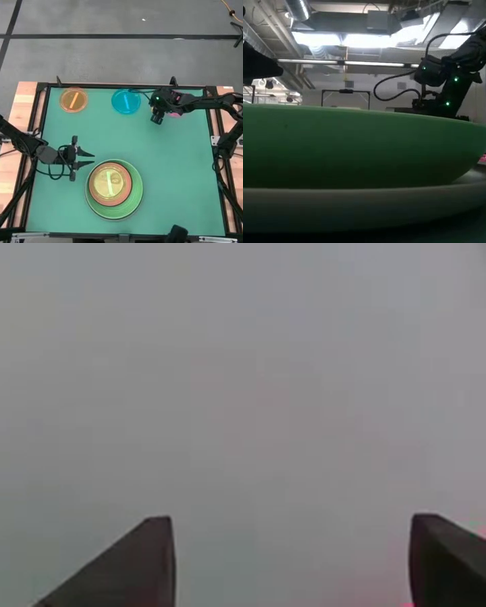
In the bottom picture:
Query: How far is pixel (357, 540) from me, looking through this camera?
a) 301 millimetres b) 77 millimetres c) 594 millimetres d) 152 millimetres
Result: d
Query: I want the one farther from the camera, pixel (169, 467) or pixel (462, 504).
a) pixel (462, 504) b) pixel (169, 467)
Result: a
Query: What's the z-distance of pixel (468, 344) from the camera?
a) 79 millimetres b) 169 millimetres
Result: b
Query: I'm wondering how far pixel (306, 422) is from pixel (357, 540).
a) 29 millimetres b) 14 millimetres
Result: a
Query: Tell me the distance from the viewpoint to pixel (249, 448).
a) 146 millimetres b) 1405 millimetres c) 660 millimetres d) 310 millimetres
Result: a
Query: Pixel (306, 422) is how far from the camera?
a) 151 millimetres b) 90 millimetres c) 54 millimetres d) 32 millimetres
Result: a
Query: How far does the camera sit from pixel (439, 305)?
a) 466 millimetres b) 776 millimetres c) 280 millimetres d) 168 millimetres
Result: d
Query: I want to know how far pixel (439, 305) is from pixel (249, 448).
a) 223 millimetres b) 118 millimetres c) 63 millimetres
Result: c
